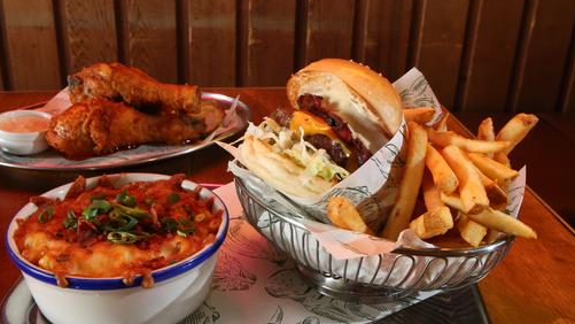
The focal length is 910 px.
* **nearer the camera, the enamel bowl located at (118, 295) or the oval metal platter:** The enamel bowl.
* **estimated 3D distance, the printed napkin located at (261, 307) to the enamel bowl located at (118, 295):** 11 centimetres.
